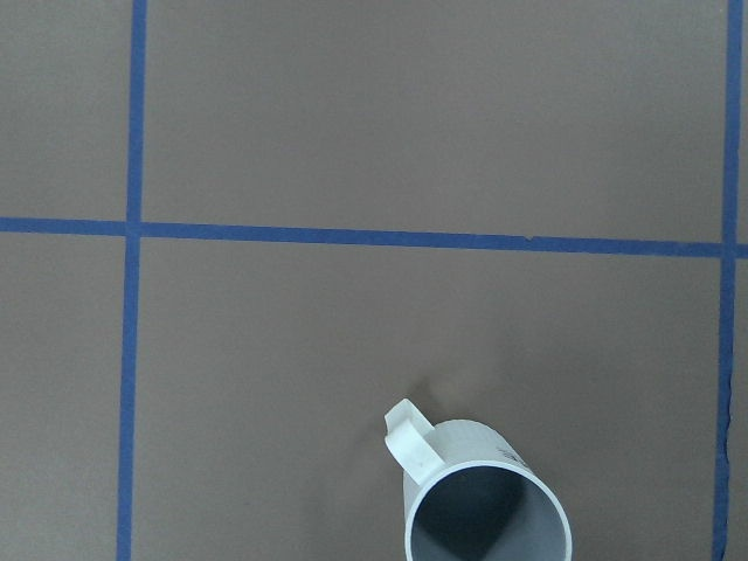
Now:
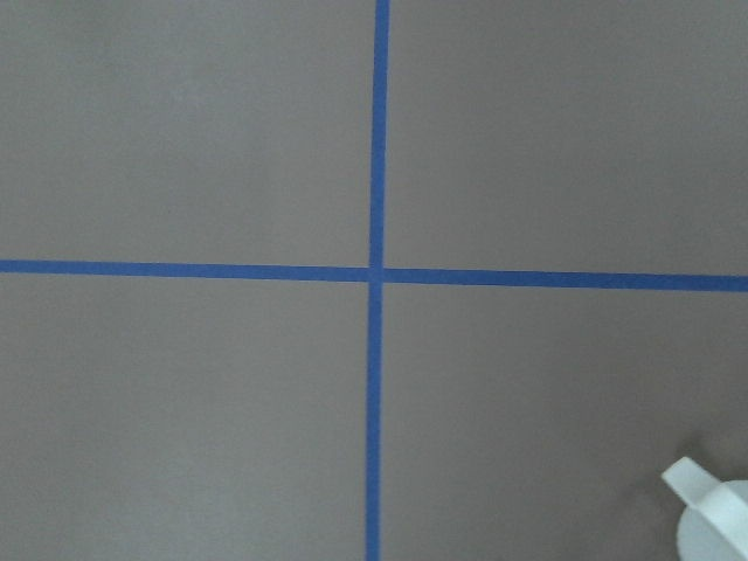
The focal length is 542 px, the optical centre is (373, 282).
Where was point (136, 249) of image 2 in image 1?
out of view
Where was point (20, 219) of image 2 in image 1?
out of view
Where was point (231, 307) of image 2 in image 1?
out of view
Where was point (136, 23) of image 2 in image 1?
out of view
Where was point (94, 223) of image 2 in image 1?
out of view
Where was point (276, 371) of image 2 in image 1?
out of view
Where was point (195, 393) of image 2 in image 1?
out of view
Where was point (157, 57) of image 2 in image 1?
out of view
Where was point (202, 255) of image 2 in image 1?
out of view
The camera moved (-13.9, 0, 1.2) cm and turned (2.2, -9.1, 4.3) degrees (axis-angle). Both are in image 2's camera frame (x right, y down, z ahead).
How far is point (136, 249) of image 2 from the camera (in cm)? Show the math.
Match in image 1: out of view, so can't triangulate
Depth ≈ 41.9 cm
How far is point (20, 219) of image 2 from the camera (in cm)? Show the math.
Match in image 1: out of view, so can't triangulate
Depth ≈ 43.7 cm
